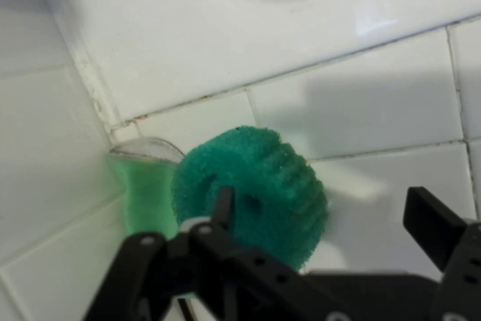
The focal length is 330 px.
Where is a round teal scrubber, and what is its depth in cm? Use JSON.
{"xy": [243, 159], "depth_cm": 17.1}
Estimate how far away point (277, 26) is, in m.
0.185
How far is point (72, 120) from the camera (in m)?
0.247
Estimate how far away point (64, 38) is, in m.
0.259
